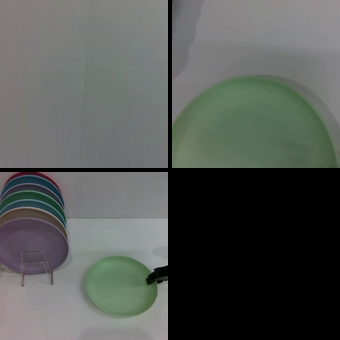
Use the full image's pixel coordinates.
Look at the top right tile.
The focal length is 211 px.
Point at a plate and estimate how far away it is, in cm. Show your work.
Pixel: (253, 125)
Endpoints: (175, 122), (322, 122)
Size in the image = 322 − 175 = 147 px
Physical size ≈ 17.2 cm
Depth = focal length × physical size ÷ size in the image = 211 × 17.2 ÷ 147 = 24.7 cm
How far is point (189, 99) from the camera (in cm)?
27.9
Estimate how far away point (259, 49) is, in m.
0.27
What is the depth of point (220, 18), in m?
0.31
